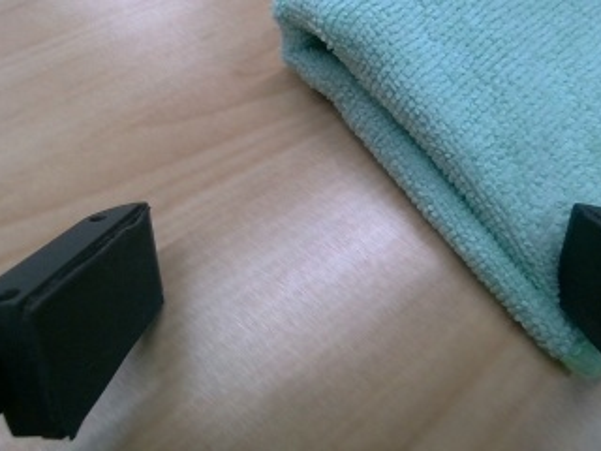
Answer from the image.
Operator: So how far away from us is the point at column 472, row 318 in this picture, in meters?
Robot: 0.094 m
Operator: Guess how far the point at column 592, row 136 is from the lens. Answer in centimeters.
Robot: 9.1 cm
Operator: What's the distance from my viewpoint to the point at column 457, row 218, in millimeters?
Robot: 89 mm
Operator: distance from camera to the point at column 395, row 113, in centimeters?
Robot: 9.1 cm
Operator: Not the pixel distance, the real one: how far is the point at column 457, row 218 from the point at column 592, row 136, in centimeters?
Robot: 3.9 cm
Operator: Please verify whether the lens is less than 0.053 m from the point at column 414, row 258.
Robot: no
